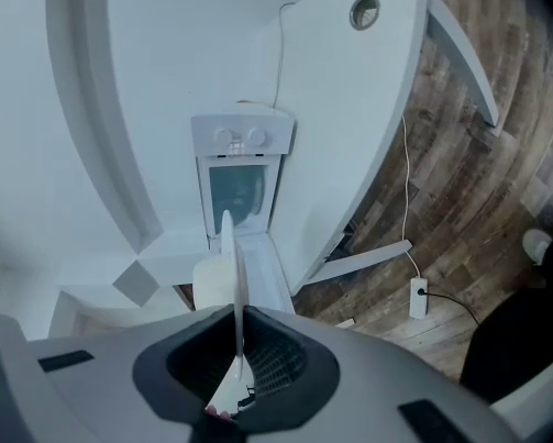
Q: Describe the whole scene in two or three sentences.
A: A wide-angle, sideways view shows a white table with a white two-knobbed appliance on it, beside pale walls. Wood-patterned flooring spreads out on the right, with a white power strip lying on it. A grey and black gripper fills the bottom of the view, with a thin white object at its centre.
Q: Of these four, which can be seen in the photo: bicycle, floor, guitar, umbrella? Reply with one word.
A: Floor
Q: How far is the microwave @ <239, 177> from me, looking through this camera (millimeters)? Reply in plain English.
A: 484 mm.
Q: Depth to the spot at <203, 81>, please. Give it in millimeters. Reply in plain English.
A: Its depth is about 466 mm.
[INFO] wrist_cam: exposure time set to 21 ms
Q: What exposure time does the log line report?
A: 21 ms
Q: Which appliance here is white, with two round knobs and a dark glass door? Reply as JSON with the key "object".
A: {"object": "microwave"}
